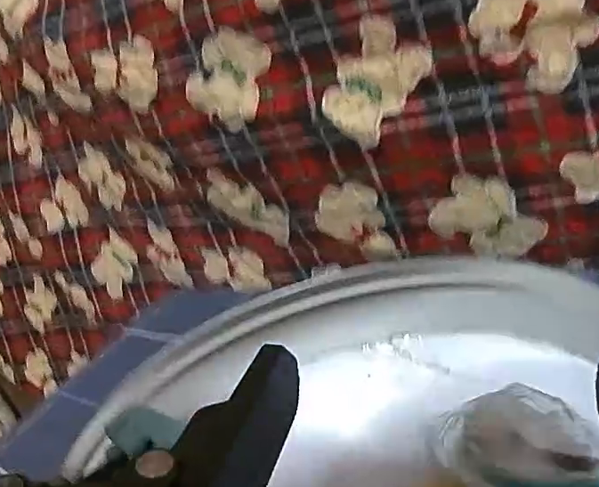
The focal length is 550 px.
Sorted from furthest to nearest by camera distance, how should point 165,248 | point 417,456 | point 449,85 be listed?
1. point 165,248
2. point 449,85
3. point 417,456

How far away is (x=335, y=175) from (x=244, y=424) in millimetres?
296

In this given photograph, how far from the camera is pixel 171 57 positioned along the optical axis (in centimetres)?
39.2

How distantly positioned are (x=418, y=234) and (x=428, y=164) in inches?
2.26

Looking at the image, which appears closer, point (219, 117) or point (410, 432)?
point (410, 432)

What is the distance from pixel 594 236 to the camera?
316 millimetres

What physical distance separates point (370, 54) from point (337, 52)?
0.022m

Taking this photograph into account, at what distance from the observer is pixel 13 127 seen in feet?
2.013

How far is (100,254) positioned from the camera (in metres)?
0.616

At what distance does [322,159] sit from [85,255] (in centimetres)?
38.3

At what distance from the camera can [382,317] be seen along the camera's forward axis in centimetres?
32.3

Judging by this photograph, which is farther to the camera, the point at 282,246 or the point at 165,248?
the point at 165,248

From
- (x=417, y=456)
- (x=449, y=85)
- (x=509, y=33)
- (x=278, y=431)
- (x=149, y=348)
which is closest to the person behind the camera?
(x=278, y=431)

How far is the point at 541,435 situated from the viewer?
0.184m

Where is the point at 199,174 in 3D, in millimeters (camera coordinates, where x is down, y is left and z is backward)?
(-55, 84, -448)

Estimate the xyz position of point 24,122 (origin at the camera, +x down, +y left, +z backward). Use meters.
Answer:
(-0.136, 0.345, -0.599)

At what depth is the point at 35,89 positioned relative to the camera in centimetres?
51.3

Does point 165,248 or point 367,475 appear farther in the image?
point 165,248

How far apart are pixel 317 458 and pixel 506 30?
25.3 centimetres

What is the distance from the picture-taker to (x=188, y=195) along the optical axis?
48.0 centimetres

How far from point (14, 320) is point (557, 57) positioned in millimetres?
775

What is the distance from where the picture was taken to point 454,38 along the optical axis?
0.955ft

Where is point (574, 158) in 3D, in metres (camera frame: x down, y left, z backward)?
(-0.050, -0.162, -0.292)
